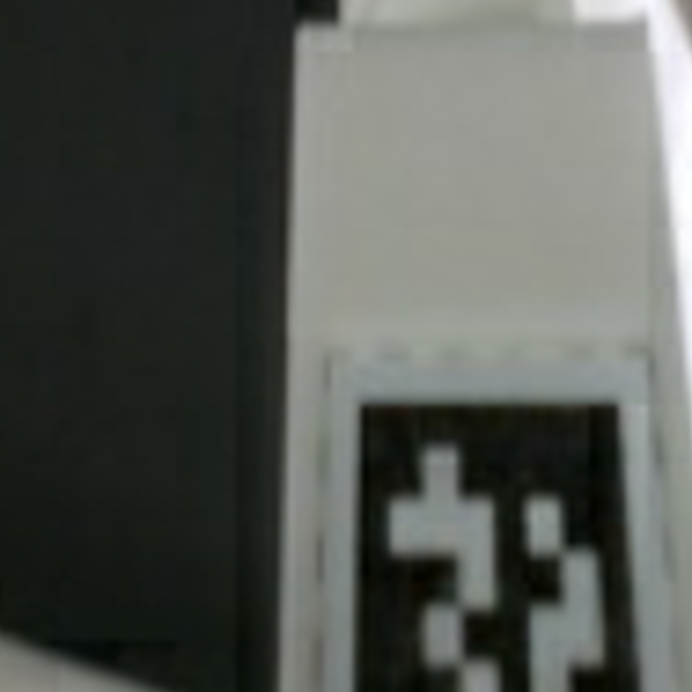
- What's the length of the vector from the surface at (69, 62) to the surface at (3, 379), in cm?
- 4.4 centimeters.
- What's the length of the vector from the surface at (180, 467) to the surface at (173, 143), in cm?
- 4.3 centimeters.
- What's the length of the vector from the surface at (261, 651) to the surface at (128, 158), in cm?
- 7.3 centimeters.
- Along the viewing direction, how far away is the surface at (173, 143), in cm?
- 25.2 centimeters.
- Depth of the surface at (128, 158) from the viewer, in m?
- 0.253 meters.
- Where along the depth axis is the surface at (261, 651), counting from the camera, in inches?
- 10.9 inches.
